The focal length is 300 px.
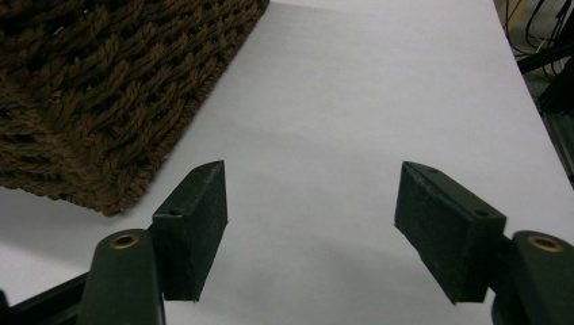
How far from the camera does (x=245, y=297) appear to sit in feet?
0.38

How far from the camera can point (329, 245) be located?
0.431ft

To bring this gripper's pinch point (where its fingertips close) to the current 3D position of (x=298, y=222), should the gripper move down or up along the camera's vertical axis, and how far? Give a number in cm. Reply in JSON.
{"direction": "down", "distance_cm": 2.2}

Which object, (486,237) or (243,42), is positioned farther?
(243,42)

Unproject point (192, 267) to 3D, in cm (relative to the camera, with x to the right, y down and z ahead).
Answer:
(-2.2, 2.5, 6.9)

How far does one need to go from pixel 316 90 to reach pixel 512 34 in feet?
5.06

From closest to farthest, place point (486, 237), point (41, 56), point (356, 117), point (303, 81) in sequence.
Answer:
point (486, 237), point (41, 56), point (356, 117), point (303, 81)

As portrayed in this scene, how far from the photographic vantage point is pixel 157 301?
0.05 metres

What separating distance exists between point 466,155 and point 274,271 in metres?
0.13

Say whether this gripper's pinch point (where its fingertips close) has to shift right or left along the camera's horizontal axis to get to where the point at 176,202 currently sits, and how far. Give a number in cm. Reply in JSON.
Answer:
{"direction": "left", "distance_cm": 3.6}

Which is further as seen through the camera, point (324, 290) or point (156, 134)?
point (156, 134)

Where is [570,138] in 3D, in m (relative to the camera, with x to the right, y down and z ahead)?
(0.946, -0.078, 0.975)

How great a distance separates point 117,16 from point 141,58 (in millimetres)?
20

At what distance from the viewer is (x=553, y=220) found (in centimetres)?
14.0

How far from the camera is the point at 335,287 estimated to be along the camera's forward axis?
12.0 cm

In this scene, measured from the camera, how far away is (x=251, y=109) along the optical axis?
0.624ft

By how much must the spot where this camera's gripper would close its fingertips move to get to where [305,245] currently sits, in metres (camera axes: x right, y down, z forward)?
(0.000, 0.031, 0.019)

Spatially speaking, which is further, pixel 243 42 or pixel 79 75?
pixel 243 42

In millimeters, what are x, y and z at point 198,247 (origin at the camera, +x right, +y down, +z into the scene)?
(-22, 21, 73)

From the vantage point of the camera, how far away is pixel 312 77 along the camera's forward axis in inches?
8.34

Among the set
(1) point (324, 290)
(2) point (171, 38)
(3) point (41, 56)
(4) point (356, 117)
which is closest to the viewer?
(3) point (41, 56)

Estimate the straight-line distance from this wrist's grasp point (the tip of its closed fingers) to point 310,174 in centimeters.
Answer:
4.5

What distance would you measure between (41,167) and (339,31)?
0.23 metres

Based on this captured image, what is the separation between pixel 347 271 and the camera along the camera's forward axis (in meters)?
0.12

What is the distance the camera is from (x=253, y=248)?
5.13 inches

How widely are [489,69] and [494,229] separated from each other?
0.21 m

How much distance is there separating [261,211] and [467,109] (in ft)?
0.49
